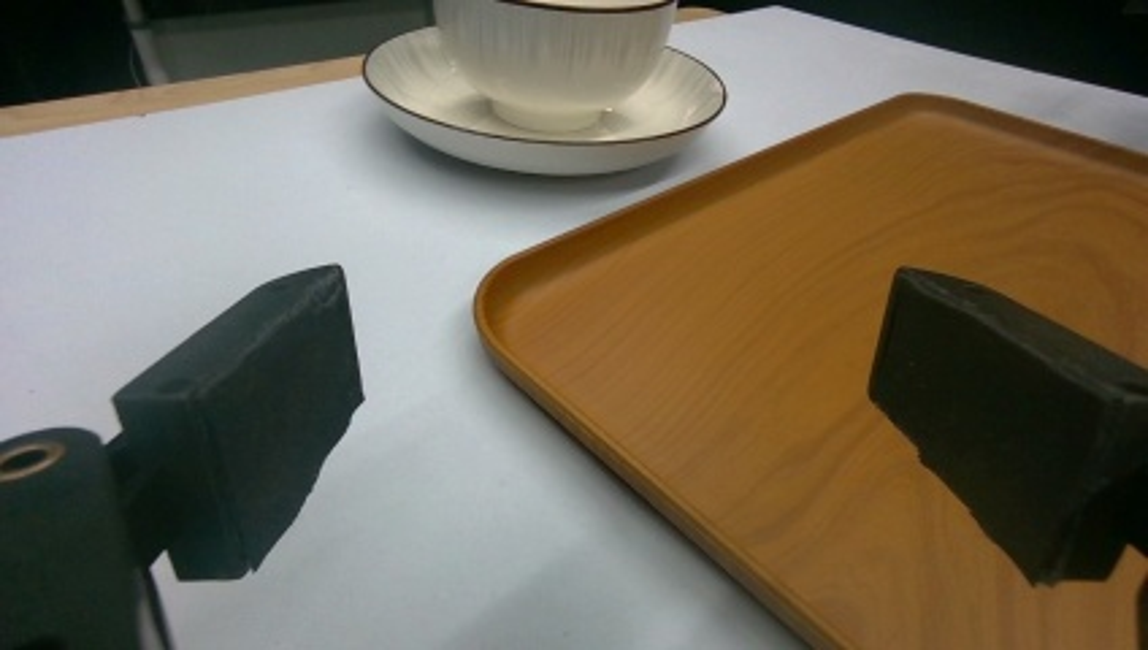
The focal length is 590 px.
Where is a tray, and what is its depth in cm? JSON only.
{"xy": [680, 323], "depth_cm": 19.4}
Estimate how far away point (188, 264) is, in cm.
19.8
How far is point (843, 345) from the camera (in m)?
0.193
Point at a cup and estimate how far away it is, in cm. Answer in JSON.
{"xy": [556, 58], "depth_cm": 24.2}
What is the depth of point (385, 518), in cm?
13.3
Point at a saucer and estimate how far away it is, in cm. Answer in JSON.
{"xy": [431, 101], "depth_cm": 31.4}
